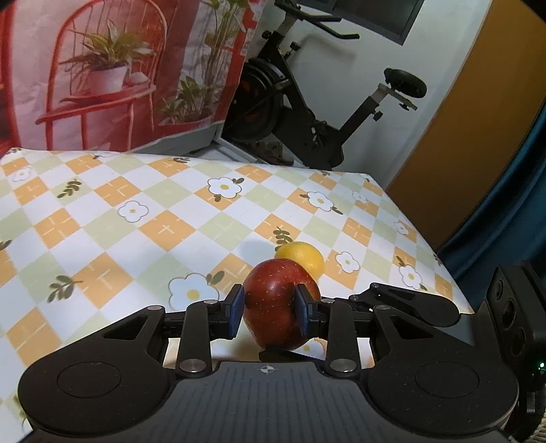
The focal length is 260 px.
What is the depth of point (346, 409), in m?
0.04
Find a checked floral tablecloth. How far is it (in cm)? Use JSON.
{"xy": [137, 218], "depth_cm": 30.0}
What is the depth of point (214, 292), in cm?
26.9
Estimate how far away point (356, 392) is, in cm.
4.9
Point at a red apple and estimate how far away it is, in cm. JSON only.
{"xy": [281, 303], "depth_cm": 15.1}
